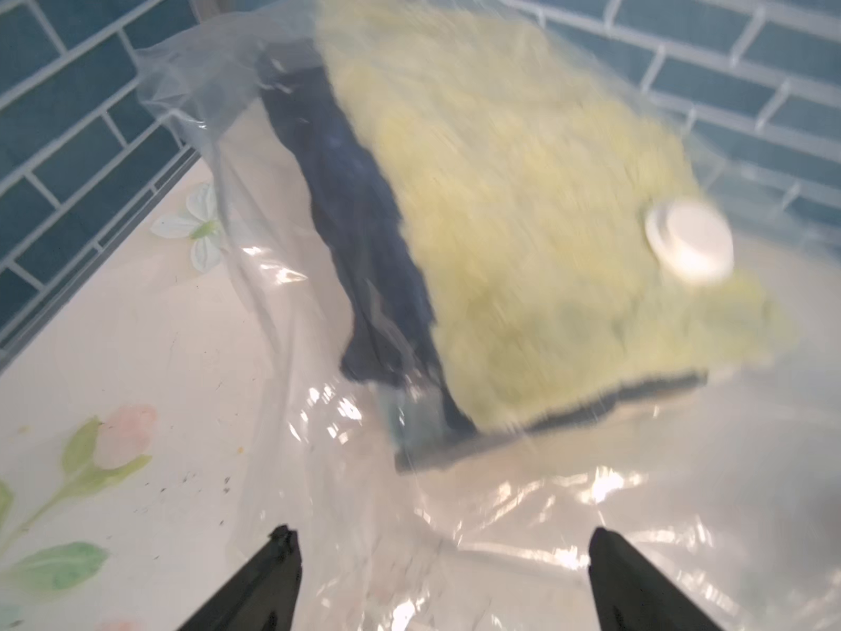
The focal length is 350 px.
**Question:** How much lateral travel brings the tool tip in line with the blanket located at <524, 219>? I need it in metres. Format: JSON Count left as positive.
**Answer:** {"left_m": -0.04}

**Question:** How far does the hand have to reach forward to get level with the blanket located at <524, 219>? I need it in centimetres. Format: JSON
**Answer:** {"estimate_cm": 12}

